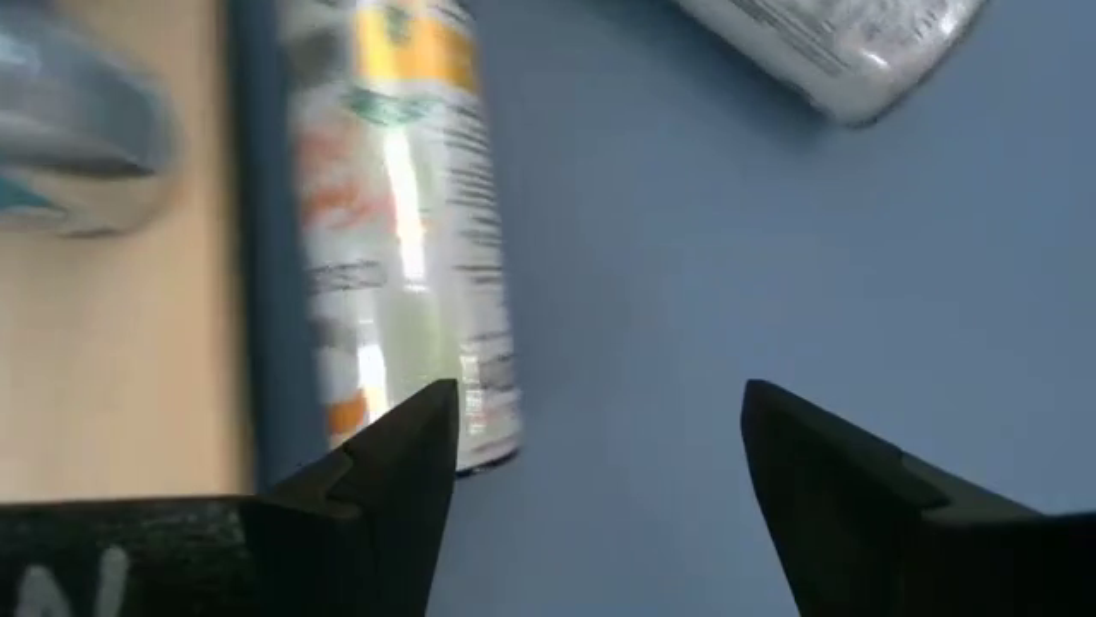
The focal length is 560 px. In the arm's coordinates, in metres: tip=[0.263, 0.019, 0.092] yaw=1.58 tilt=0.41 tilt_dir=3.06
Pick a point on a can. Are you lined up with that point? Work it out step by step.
Can: pixel (386, 105)
Spot straight below the gripper: (573, 372)
Error right in the image ≈ -0.055 m
Error up in the image ≈ 0.075 m
Image right, in the arm's axes = (cos(yaw), sin(yaw)) = (cos(1.58), sin(1.58)) = (-0.009, 1.000)
Image up, in the arm's axes = (-sin(yaw), cos(yaw)) = (-1.000, -0.009)
Move = error right · image right + error up · image up = -0.055 · (-0.009, 1.000) + 0.075 · (-1.000, -0.009) = (-0.075, -0.056) m
Goal = tip + move = (0.263, 0.019) + (-0.075, -0.056) = (0.188, -0.037) m
Distance to move = √((-0.075)² + (-0.056)²) = 0.094 m
Lined up (within 0.02 m)? 0.094 ≥ 0.02, so no
